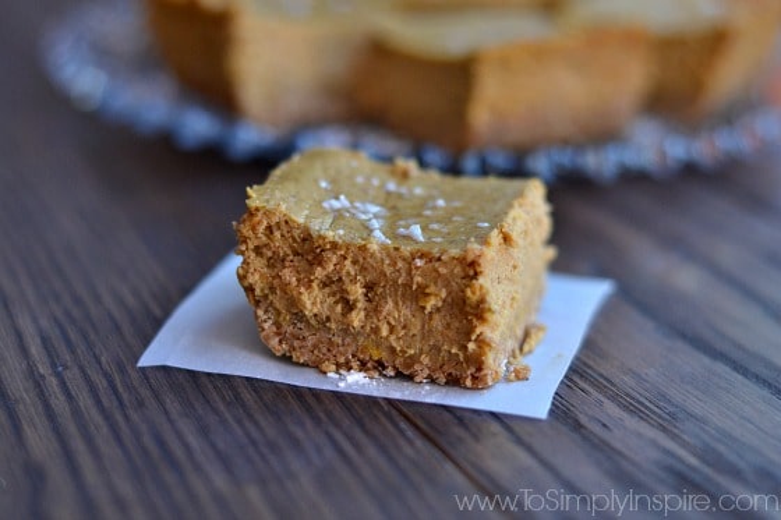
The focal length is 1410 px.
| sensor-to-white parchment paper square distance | 27.8 centimetres |
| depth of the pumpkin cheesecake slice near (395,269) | 26.4 centimetres |
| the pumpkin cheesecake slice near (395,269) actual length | 5.9 centimetres |
